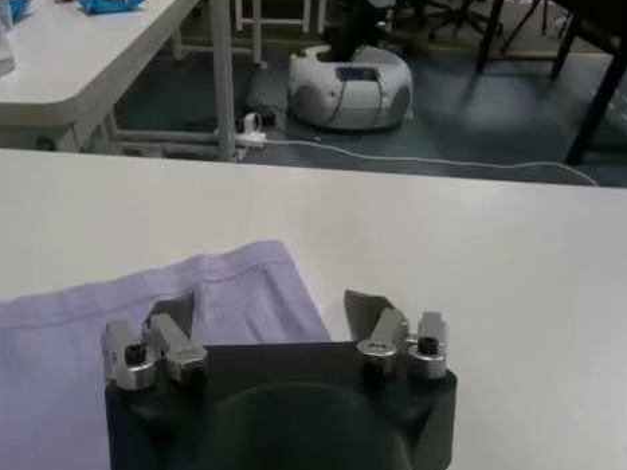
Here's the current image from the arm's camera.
Question: camera to point (188, 97) distance pls
Give it in metres. Digits only.
Answer: 2.26

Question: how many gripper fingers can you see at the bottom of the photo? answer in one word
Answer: two

Question: The spot at (242, 262) and point (188, 97): distance? Give it in metres. Digits only.
Answer: 2.22

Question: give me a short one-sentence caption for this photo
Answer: a robot gripper hovers over a white table with a lavender cloth on it.

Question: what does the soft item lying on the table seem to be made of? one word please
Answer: fabric

Question: With point (567, 402) as zero, what's the depth of point (508, 168)? Give it in metres. Digits only.
Answer: 1.72

Question: Depth-wise, the spot at (242, 262) or point (330, 23): which comes first?
Answer: spot at (242, 262)

